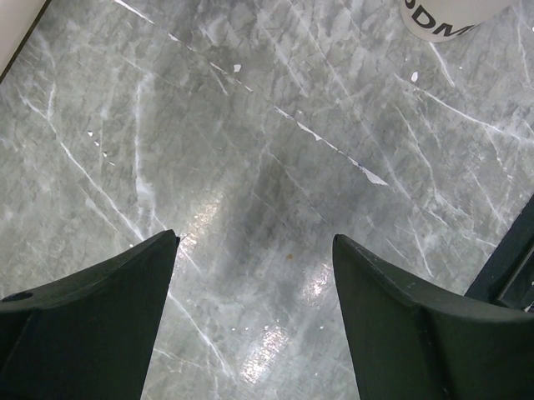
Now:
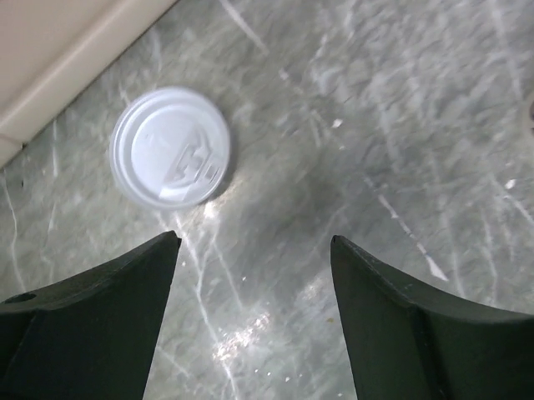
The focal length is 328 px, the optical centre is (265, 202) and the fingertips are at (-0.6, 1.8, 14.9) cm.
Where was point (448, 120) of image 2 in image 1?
[339, 34]
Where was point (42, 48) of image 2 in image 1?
out of view
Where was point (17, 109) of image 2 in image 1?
out of view
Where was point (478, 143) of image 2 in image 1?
[373, 48]
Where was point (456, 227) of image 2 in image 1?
[379, 131]
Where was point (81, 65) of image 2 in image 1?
out of view
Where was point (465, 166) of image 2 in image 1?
[368, 72]
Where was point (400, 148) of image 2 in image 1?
[302, 73]
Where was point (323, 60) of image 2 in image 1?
[206, 13]
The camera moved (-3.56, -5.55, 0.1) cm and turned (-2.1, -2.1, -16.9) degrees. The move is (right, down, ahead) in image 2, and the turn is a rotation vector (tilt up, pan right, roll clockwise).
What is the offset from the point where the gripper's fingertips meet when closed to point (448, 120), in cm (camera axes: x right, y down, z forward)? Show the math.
Match in image 1: (339, 34)
Lens distortion: small
Without the rotation = (339, 34) rotated by (2.1, 2.1, 16.9) degrees = (402, 48)
Shift in y = 48 - 120 = -72 px
Pixels from centre = 48 - 202 = -154 px
Depth = (focal length * move down - pixels from centre * move ahead) / shift = (328 * (-5.55) - (-154) * 0.1) / (-72) = (-1820.4 - (-15.4)) / (-72) = -1805 / (-72) = 25.1 cm
Right of the camera ≈ 14.2 cm
Down from the camera ≈ -6.3 cm
From the fingertips = (right, down, depth) - fingertips = (14.2, -6.3, 25.1) - (-0.6, 1.8, 14.9) = (14.8, -8.1, 10.2) cm
Between the fingers? no
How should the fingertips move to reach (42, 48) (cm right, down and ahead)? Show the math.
Match in image 1: out of view, so can't triangulate
Estimated depth ≈ 23.6 cm
Right of the camera ≈ -16.3 cm
Down from the camera ≈ -11.2 cm
From the fingertips = (right, down, depth) - fingertips = (-16.3, -11.2, 23.6) - (-0.6, 1.8, 14.9) = (-15.7, -13.0, 8.7) cm
Between the fingers? no
